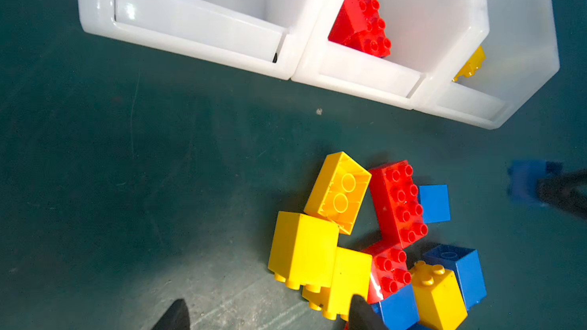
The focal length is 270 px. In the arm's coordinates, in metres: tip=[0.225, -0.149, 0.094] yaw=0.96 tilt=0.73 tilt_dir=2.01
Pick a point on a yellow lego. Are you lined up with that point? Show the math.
Yellow lego: at (336, 196)
Spot straight below the gripper: (211, 250)
Offset right in the image ≈ 0.084 m
Offset up in the image ≈ 0.031 m
Image right, in the arm's axes = (cos(yaw), sin(yaw)) = (cos(0.96), sin(0.96)) = (0.574, 0.819)
Image up, in the arm's axes = (-sin(yaw), cos(yaw)) = (-0.819, 0.574)
Move = offset right × image right + offset up × image up = 0.084 × (0.574, 0.819) + 0.031 × (-0.819, 0.574) = (0.023, 0.087) m
New position = tip + move = (0.225, -0.149) + (0.023, 0.087) = (0.248, -0.062) m
Distance to move = √(0.023² + 0.087²) = 0.090 m
Lined up (within 0.02 m)? 0.090 ≥ 0.02, so no
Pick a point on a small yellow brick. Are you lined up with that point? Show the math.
Small yellow brick: at (331, 300)
Spot straight below the gripper: (211, 250)
Offset right in the image ≈ 0.071 m
Offset up in the image ≈ -0.030 m
Image right, in the arm's axes = (cos(yaw), sin(yaw)) = (cos(0.96), sin(0.96)) = (0.574, 0.819)
Image up, in the arm's axes = (-sin(yaw), cos(yaw)) = (-0.819, 0.574)
Move = offset right × image right + offset up × image up = 0.071 × (0.574, 0.819) + (-0.030) × (-0.819, 0.574) = (0.065, 0.041) m
New position = tip + move = (0.225, -0.149) + (0.065, 0.041) = (0.290, -0.108) m
Distance to move = √(0.065² + 0.041²) = 0.077 m
Lined up (within 0.02 m)? 0.077 ≥ 0.02, so no
